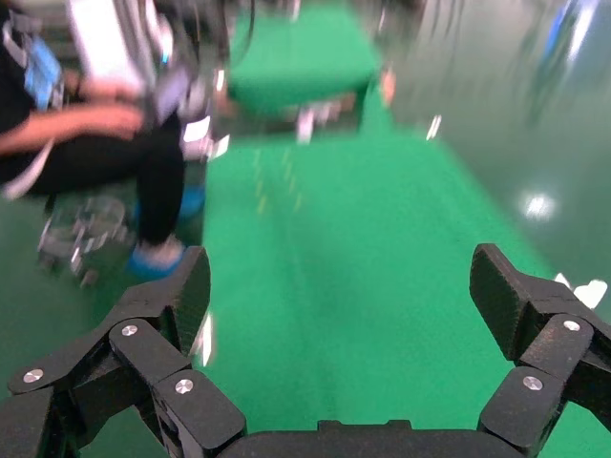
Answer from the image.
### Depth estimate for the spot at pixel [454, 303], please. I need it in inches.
21.9

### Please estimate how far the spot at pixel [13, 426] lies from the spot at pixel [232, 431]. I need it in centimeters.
4.0

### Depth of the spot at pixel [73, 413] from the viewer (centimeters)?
9.2

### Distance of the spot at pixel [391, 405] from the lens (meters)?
0.459

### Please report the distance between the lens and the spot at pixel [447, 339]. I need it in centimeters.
51.7

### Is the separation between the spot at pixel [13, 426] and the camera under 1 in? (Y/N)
N

